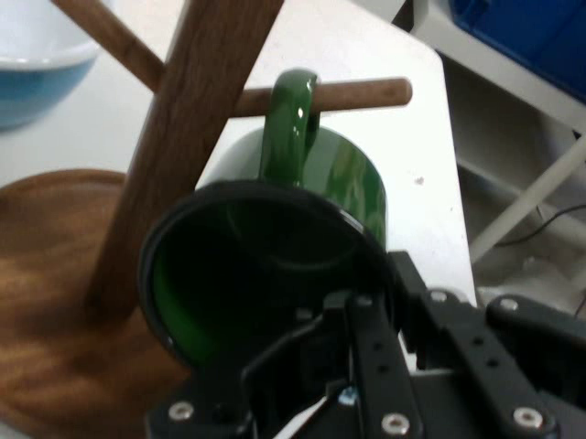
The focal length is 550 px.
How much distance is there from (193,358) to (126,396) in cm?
5.9

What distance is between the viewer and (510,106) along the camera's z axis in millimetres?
1648

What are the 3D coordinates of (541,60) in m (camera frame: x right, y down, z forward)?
(0.504, -0.322, 1.137)

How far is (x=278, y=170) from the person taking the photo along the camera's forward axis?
170 millimetres

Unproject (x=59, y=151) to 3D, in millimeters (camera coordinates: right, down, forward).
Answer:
(-139, -40, 332)

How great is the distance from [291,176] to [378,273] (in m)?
0.041

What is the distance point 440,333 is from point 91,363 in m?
0.172

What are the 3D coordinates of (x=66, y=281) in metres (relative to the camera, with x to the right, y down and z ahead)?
(-0.108, 0.030, 0.267)

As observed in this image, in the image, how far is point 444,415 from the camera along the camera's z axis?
0.106 m

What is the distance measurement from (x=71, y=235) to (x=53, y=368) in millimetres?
71

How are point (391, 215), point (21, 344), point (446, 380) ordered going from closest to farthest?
1. point (446, 380)
2. point (21, 344)
3. point (391, 215)

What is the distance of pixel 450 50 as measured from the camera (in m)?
1.144

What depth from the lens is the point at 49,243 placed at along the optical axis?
275mm

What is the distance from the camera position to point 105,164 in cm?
34.3

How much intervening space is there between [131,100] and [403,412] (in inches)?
13.48

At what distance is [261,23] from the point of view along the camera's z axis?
16.3 cm

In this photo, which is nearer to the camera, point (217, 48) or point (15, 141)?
point (217, 48)

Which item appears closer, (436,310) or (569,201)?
(436,310)

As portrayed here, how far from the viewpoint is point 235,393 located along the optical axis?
11.7 centimetres

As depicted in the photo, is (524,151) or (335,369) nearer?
(335,369)

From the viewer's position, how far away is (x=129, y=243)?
0.738 ft

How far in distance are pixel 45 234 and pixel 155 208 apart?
9.4cm

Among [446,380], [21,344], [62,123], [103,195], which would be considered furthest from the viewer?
[62,123]
